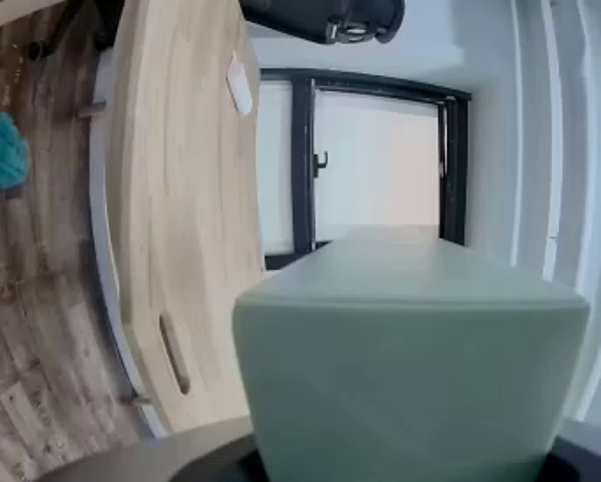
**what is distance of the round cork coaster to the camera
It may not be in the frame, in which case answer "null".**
null

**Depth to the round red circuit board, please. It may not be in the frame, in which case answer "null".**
null

**Locate a flat board with one point. It may not be in the frame, in which case answer "null".**
<400, 412>

